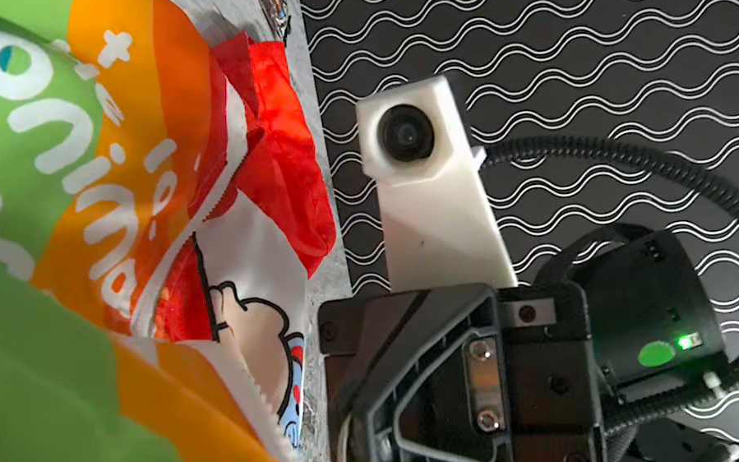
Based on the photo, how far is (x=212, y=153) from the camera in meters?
0.250

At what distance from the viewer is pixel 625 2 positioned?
67.3cm

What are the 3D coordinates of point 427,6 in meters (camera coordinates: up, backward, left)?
(0.271, -0.725, -0.074)

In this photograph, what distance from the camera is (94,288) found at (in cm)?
18.9

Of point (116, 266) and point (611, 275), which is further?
point (611, 275)

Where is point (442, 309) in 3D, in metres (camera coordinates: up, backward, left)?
(-0.023, -0.173, -0.023)

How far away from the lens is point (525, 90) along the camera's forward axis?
70.8 cm

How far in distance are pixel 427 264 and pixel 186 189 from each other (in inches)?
4.19

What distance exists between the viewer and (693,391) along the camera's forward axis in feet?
0.780

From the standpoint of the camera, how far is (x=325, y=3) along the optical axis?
2.476 feet

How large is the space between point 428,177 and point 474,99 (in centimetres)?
54.9

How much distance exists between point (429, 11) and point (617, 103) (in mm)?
259

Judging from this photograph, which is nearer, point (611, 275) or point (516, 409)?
point (516, 409)

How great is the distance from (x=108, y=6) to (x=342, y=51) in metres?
0.578

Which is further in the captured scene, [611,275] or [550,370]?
[611,275]

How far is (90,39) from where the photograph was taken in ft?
0.627

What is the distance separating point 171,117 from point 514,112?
0.567m

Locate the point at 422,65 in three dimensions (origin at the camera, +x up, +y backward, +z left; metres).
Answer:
(0.203, -0.732, -0.069)

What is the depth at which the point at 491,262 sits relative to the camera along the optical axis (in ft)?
0.670

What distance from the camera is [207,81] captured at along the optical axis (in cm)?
24.6

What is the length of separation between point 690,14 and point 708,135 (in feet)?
0.436
